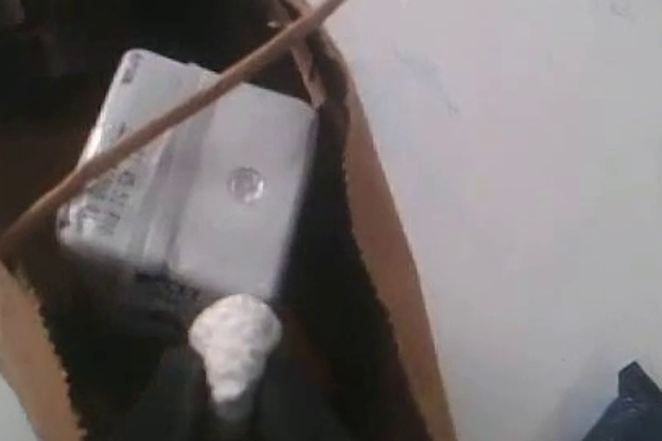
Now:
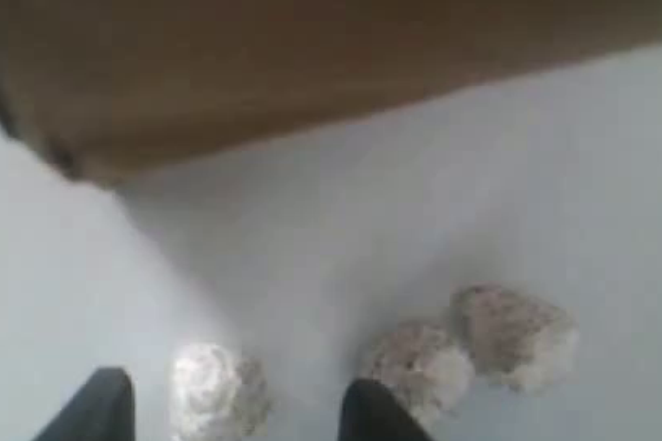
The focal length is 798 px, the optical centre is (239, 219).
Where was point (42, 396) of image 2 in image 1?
out of view
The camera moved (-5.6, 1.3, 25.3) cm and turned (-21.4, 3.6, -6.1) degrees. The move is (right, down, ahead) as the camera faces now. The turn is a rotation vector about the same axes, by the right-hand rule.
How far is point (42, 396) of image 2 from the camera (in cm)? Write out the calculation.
Same point in image 1: out of view, so can't triangulate
Estimated depth ≈ 13.4 cm
